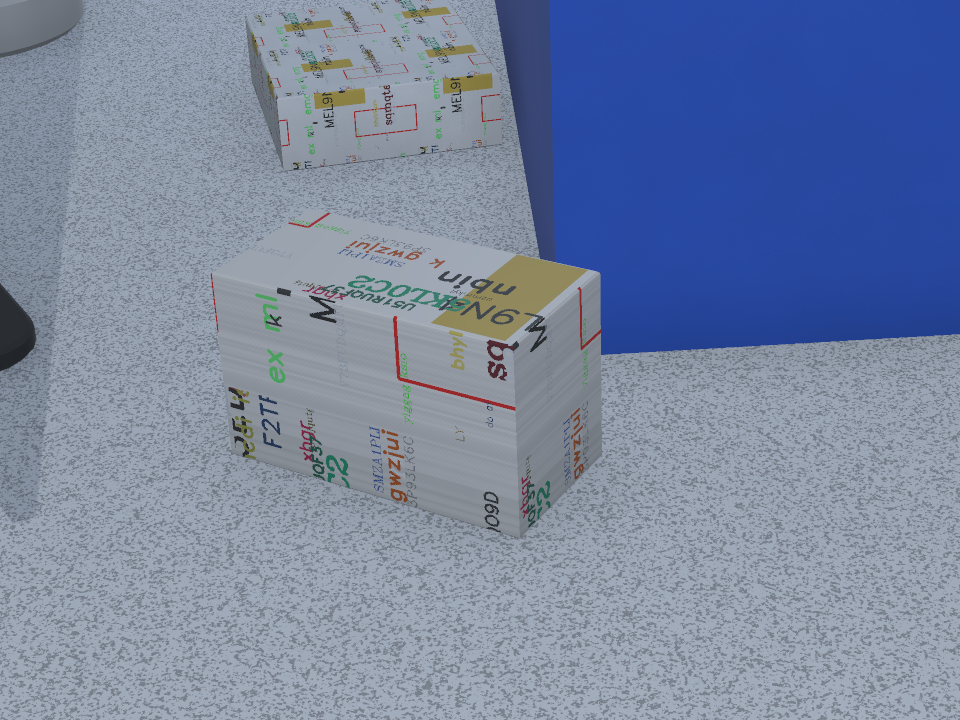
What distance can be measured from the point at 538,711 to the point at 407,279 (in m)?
0.168

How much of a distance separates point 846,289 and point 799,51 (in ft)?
0.341

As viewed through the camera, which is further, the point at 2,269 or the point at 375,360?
the point at 2,269

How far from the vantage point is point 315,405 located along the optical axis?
26.93 inches

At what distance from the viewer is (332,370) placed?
67.2 centimetres

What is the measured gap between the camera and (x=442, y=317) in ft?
2.114

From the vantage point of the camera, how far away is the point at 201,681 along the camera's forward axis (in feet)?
1.967

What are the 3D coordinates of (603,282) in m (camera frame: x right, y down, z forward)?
(0.049, -0.031, 0.760)

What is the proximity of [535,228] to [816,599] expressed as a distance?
11.84 inches

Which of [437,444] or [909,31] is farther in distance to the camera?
[909,31]

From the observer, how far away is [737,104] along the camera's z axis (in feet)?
2.383

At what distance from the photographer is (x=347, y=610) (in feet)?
2.065

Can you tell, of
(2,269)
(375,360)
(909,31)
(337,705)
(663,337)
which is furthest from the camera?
(2,269)

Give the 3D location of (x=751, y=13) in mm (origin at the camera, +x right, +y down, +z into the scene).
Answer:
(101, -128, 709)

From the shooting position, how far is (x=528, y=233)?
0.880 metres

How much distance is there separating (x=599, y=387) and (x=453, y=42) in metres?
0.357

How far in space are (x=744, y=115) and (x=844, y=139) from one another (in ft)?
0.134

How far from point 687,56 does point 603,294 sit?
0.103 metres

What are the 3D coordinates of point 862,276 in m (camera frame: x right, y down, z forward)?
(0.153, -0.033, 0.764)

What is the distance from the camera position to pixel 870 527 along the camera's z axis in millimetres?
660

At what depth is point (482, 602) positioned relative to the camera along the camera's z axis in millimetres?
630

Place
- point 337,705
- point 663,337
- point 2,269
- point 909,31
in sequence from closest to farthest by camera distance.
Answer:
point 337,705 < point 909,31 < point 663,337 < point 2,269
